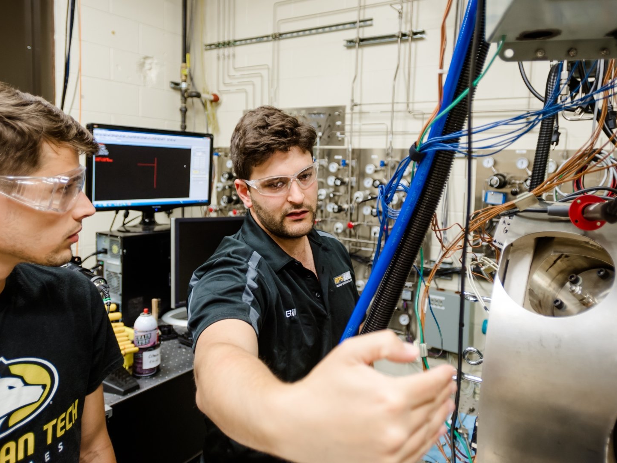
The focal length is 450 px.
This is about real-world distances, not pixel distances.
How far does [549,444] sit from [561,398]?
0.20ft

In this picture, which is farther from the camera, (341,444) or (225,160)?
(225,160)

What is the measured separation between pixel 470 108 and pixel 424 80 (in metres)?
2.12

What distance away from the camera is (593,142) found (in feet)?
2.92

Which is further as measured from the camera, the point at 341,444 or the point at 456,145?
the point at 456,145

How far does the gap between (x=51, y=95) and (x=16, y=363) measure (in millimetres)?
2212

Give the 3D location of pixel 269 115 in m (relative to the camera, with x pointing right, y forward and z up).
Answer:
(-0.10, 1.20, 0.31)

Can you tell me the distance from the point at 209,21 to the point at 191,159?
1.57 m

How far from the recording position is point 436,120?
67 cm

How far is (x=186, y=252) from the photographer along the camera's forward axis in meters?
1.98

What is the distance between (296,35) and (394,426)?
2937mm

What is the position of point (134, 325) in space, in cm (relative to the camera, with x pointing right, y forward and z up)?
(-64, 168, -35)

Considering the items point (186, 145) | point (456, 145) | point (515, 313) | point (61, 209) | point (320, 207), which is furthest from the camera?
point (320, 207)

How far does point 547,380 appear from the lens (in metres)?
0.53

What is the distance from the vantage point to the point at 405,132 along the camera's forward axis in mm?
2583

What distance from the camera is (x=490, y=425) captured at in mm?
568

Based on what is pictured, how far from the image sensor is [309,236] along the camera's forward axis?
1.45 metres

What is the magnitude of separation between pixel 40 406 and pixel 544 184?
1127 mm

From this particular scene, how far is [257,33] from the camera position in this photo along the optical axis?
311cm

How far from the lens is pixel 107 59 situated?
291 centimetres

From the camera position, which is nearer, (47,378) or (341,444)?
(341,444)

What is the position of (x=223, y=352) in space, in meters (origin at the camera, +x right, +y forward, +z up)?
(-0.12, 0.67, -0.18)

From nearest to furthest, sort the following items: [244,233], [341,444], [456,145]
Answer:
[341,444] < [456,145] < [244,233]
